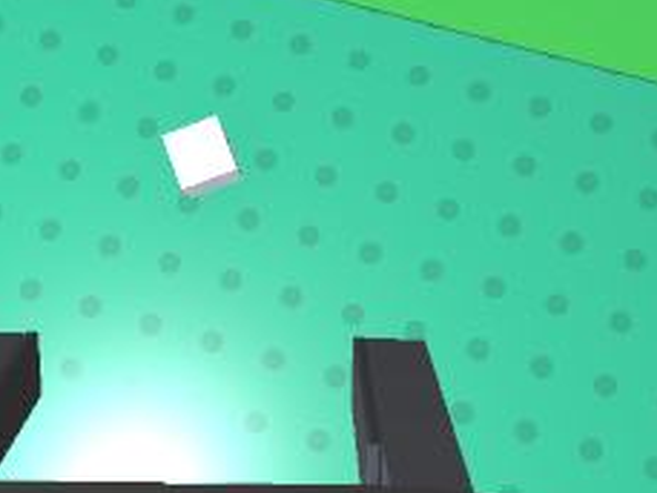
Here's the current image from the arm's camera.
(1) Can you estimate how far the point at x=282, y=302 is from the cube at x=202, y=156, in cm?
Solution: Straight line: 6.6cm.
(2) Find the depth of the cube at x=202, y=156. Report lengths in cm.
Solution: Around 35.6cm.
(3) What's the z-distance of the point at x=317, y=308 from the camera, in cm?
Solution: 37.1cm or so.
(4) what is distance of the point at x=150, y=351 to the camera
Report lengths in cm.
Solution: Its depth is about 37.0cm.
